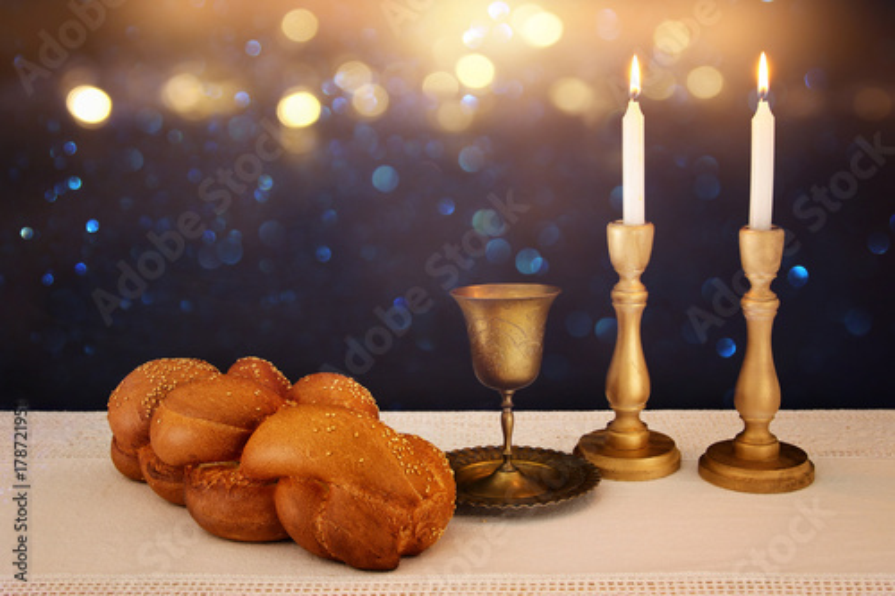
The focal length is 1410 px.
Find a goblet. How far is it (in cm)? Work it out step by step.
Location: (509, 373)
Opposite edges: (502, 283), (518, 503)
Size in the image = sqrt((518 - 502)^2 + (503 - 283)^2) = 221 px
Actual size ≈ 15.4 cm
Depth = focal length * actual size / size in the image = 1410 * 15.4 / 221 = 98.3 cm
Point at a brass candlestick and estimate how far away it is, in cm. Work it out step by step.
Location: (758, 387)
Opposite edges: (756, 491), (761, 231)
Size in the image = sqrt((761 - 756)^2 + (491 - 231)^2) = 260 px
Actual size ≈ 19.0 cm
Depth = focal length * actual size / size in the image = 1410 * 19.0 / 260 = 103.0 cm
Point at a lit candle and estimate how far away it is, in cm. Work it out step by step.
Location: (761, 158)
Opposite edges: (759, 228), (763, 52)
Size in the image = sqrt((763 - 759)^2 + (228 - 52)^2) = 176 px
Actual size ≈ 12.6 cm
Depth = focal length * actual size / size in the image = 1410 * 12.6 / 176 = 100.9 cm
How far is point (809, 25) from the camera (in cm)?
120.4
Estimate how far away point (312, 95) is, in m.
1.227
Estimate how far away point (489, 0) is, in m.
1.213
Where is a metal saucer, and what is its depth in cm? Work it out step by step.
Location: (534, 471)
Opposite edges: (455, 476), (598, 478)
Size in the image = sqrt((598 - 455)^2 + (478 - 476)^2) = 143 px
Actual size ≈ 10.4 cm
Depth = focal length * actual size / size in the image = 1410 * 10.4 / 143 = 102.5 cm
